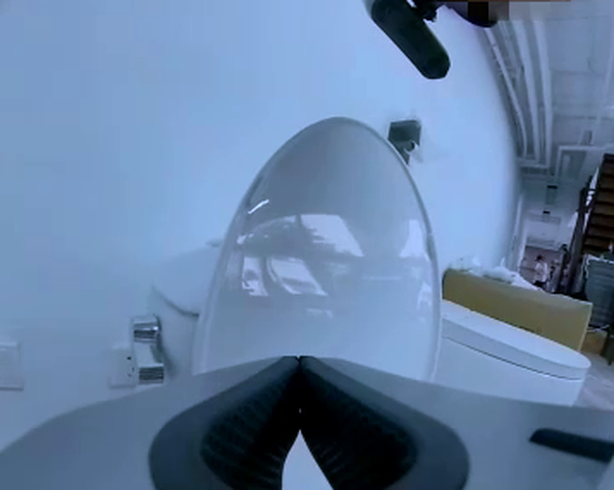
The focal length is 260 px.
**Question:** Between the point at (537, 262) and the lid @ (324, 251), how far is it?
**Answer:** 6458 mm

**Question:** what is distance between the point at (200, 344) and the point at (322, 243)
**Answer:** 151 mm

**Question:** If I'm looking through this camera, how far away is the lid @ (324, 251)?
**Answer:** 270 mm

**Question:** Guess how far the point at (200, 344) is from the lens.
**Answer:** 173 mm

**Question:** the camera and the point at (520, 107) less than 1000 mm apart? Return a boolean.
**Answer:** false

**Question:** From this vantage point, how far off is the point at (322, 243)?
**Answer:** 268 mm

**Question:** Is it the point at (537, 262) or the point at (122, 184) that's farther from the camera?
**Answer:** the point at (537, 262)

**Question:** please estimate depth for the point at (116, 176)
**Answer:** 384 mm

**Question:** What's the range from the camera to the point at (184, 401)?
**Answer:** 71 mm

